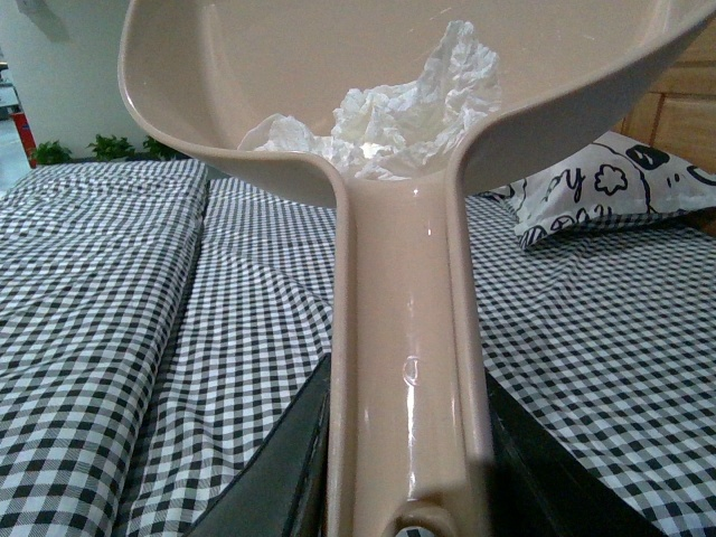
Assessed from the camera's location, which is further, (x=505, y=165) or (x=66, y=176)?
(x=66, y=176)

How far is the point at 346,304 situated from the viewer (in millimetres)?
87

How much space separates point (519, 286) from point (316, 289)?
346mm

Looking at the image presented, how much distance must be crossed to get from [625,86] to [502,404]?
0.246 feet

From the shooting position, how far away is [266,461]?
0.217ft

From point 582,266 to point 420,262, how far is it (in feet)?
2.71

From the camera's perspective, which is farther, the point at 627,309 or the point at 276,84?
the point at 627,309

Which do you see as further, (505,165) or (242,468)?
(242,468)

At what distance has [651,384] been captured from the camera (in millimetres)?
512

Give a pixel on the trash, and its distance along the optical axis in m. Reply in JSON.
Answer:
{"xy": [386, 106], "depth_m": 0.155}

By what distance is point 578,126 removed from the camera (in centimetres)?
10.6

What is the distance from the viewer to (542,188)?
92.5 cm

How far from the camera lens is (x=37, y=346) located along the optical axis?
502mm

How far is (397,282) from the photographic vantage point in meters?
0.09

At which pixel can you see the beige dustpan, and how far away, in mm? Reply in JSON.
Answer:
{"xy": [280, 67], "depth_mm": 206}

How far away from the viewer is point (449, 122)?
0.489 ft

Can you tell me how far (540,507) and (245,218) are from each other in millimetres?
1142

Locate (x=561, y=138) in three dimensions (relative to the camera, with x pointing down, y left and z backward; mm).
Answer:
(-33, -50, -108)

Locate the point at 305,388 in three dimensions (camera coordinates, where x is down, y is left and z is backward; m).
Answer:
(0.021, 0.009, -0.082)
